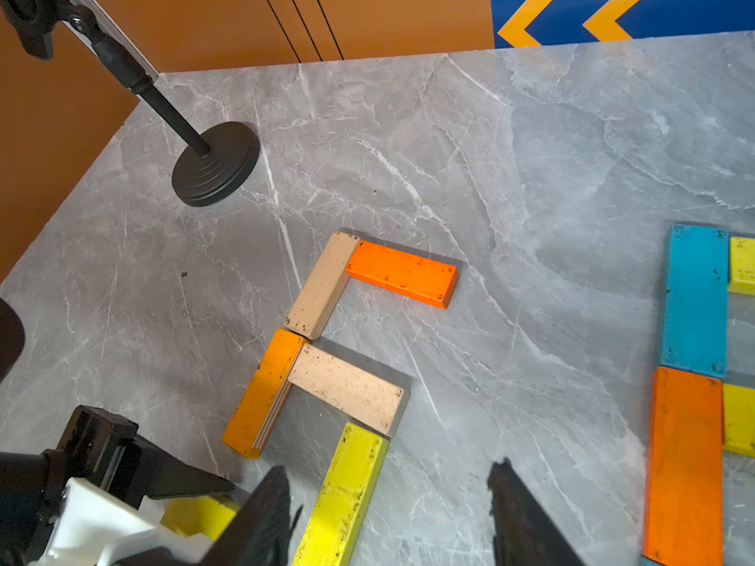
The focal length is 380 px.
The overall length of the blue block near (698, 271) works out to 88 mm.
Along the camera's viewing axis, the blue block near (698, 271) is 229 mm out.
